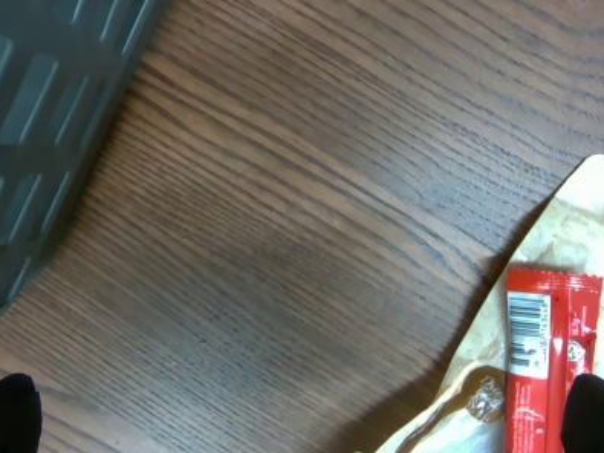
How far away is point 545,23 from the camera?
0.213 meters

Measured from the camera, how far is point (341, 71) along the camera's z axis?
22.0 cm

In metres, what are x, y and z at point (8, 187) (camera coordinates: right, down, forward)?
(-0.087, -0.012, 0.144)

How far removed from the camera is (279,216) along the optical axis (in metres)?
0.227

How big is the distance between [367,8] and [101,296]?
18.0 cm

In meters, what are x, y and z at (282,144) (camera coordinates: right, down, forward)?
(-0.009, -0.037, 0.224)

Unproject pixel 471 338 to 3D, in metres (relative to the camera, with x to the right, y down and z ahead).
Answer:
(0.074, 0.049, 0.219)

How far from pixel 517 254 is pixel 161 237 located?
15.9cm

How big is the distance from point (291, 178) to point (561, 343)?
0.425ft

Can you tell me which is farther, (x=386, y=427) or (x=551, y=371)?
(x=386, y=427)

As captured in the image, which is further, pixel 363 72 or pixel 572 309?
pixel 363 72

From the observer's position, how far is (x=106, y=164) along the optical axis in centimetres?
23.0

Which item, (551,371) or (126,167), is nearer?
(551,371)

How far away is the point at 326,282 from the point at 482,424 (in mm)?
88

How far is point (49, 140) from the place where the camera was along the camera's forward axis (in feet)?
0.513

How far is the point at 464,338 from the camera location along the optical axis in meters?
0.220

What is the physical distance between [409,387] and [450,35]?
0.159 m

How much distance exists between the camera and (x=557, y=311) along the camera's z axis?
19.5cm

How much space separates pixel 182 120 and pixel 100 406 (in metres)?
0.145

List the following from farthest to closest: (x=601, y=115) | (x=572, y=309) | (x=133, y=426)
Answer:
(x=133, y=426), (x=601, y=115), (x=572, y=309)

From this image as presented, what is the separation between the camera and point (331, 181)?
22.4cm

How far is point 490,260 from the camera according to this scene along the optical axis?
223mm

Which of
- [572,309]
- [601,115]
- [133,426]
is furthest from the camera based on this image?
[133,426]
